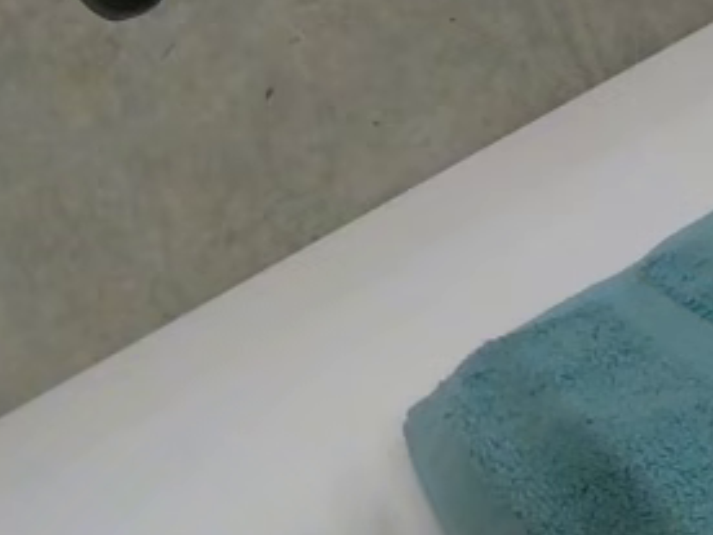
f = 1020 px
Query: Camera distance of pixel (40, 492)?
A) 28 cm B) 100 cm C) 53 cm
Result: C
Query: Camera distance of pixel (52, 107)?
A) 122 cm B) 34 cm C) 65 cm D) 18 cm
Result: C
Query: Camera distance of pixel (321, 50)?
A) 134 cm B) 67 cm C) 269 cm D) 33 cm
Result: B
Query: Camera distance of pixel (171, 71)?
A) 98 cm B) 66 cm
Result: B
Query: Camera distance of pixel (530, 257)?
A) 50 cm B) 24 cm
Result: A
